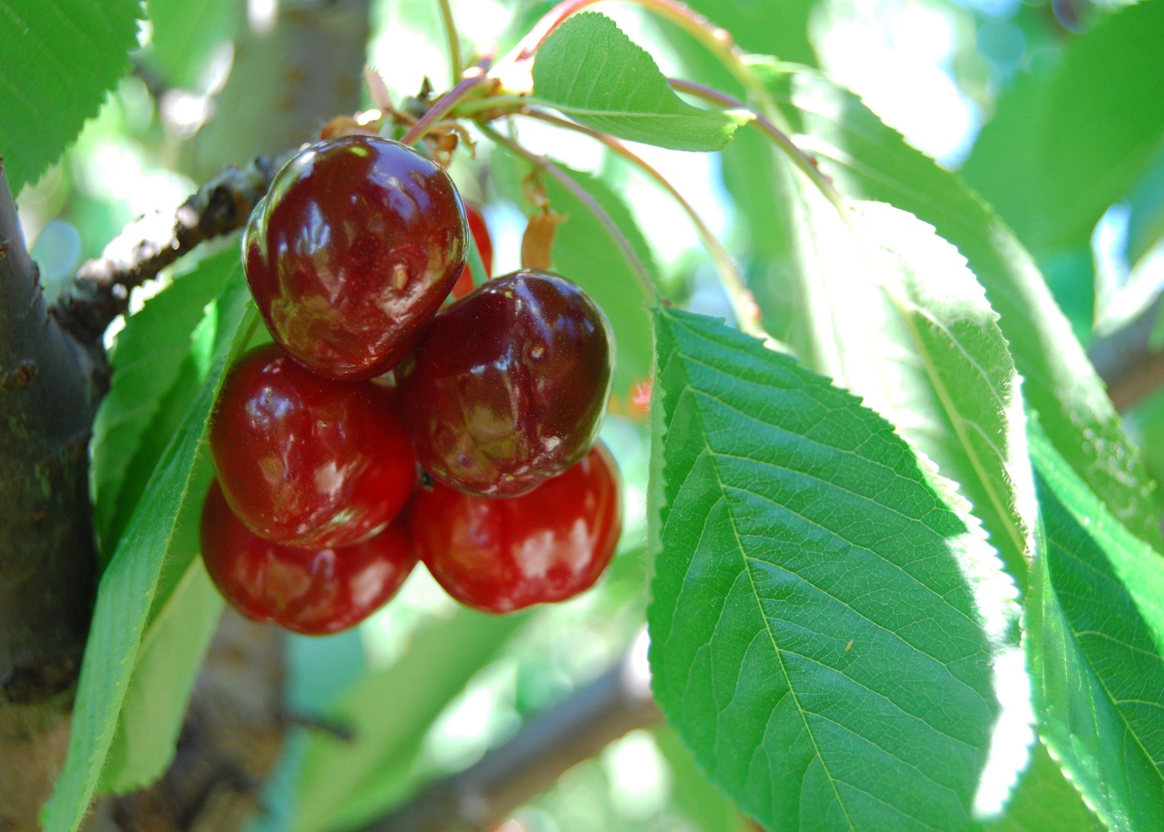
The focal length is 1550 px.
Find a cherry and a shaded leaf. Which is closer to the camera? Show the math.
Cherry: at (355, 252), depth ≈ 15.8 cm
Shaded leaf: at (150, 390), depth ≈ 19.4 cm
Compare the depths: 15.8 < 19.4
Closer: cherry
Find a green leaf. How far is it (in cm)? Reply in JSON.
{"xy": [137, 579], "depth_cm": 15.9}
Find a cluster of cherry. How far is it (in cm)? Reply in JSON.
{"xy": [404, 408], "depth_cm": 18.0}
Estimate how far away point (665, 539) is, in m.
0.161
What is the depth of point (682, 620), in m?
0.162
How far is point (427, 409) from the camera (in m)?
0.172
